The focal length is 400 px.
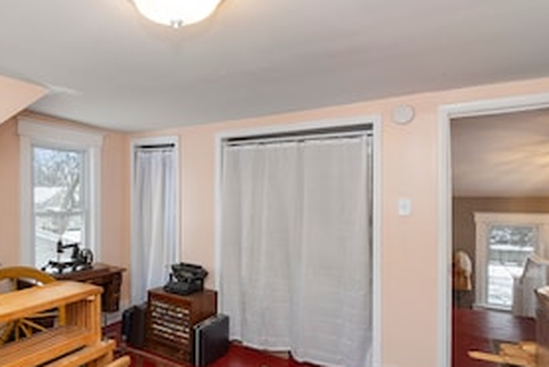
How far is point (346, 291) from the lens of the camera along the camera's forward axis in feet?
11.0

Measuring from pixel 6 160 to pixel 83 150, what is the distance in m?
0.95

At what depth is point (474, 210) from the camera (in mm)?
7437

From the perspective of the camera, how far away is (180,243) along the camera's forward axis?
3777 millimetres

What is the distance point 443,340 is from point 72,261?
9.02 ft

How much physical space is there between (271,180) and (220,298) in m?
1.16

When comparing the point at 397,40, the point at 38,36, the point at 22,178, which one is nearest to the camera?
the point at 38,36

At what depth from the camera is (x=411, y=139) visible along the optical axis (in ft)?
10.3

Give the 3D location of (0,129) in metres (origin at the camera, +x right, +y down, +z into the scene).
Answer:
(-2.01, -0.40, 2.54)

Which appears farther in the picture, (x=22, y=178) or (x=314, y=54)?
(x=22, y=178)

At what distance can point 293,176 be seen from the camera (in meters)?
3.53

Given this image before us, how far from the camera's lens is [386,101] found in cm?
321

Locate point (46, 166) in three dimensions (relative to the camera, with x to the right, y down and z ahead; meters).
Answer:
(-1.99, -0.15, 3.09)

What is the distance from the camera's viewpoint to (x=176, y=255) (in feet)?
12.4

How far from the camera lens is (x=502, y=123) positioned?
459 centimetres

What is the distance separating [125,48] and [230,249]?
225 centimetres

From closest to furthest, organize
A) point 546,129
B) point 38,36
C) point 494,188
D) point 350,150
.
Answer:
point 38,36
point 350,150
point 546,129
point 494,188

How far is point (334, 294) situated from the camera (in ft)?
11.2

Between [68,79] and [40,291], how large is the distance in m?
1.44

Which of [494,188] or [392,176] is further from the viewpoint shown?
[494,188]

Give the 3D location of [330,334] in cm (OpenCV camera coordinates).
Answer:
(35, 121, 338)

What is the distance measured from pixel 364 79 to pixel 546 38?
2.57 ft

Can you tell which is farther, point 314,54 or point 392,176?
point 392,176
